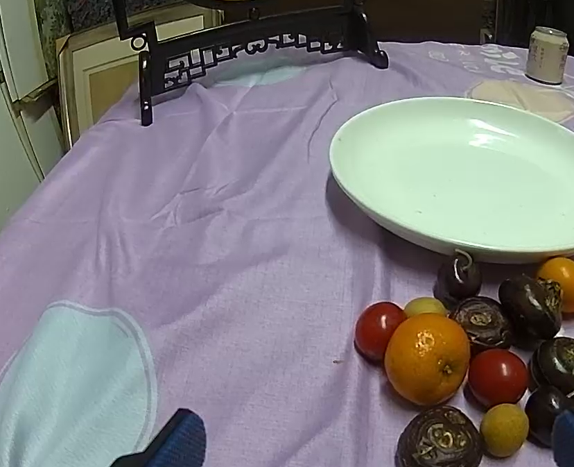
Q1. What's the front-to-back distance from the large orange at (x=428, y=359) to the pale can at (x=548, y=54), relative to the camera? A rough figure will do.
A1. 357 mm

